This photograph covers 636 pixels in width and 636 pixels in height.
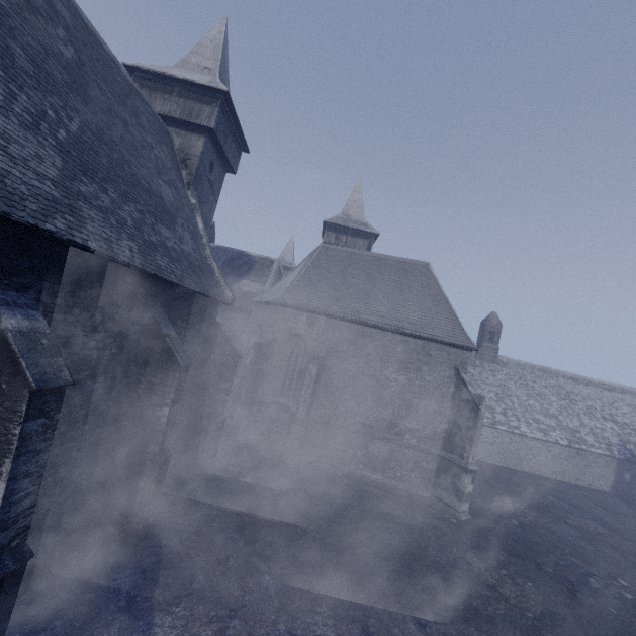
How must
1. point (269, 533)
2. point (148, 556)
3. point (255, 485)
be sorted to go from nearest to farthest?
point (148, 556) < point (269, 533) < point (255, 485)

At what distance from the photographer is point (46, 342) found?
16.2 feet

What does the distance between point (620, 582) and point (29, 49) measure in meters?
23.6

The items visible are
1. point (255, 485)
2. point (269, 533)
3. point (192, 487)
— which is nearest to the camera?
point (269, 533)

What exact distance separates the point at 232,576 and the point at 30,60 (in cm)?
1189

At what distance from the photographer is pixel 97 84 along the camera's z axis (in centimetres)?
833

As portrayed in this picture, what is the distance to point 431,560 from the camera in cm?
1088

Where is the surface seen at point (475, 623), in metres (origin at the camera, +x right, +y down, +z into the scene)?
(4.20, 8.12, 8.57)

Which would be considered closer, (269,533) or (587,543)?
(269,533)

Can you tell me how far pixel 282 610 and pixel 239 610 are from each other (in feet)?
3.34

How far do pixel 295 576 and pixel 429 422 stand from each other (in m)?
9.10

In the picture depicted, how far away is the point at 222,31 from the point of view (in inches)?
607

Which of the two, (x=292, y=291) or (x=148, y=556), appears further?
(x=292, y=291)

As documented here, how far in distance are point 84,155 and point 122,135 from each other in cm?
272

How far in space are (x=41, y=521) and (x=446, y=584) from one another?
10.8 meters

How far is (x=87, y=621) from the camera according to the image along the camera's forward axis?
20.7 feet

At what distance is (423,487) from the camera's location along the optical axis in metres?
15.0

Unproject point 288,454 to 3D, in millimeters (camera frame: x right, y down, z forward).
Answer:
(-1345, 6360, 15064)

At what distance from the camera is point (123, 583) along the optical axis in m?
7.29

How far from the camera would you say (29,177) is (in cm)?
481

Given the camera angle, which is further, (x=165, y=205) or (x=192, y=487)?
(x=192, y=487)

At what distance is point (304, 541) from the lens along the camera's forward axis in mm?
10306

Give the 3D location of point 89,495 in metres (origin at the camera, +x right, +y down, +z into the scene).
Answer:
(-5.53, 4.32, 7.90)
